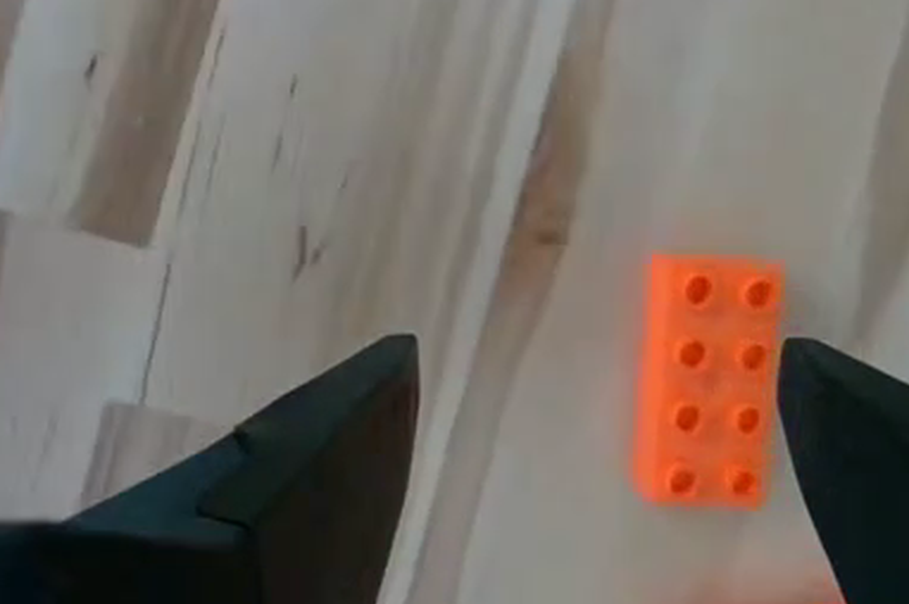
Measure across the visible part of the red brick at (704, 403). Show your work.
Actual size ≈ 6.5 cm
Endpoints: (696, 505), (717, 257)
Size in the image = √((717 - 696)² + (505 - 257)²) = 249 px
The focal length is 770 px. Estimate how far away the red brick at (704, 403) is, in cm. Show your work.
Distance from the camera = focal length × actual size / size in the image = 770 × 6.5 / 249 = 20.1 cm
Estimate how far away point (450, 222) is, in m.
0.213
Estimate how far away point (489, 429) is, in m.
0.219
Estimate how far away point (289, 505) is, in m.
0.062
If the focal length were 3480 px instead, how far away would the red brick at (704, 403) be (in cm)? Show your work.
Distance from the camera = focal length × actual size / size in the image = 3480 × 6.5 / 249 = 90.8 cm
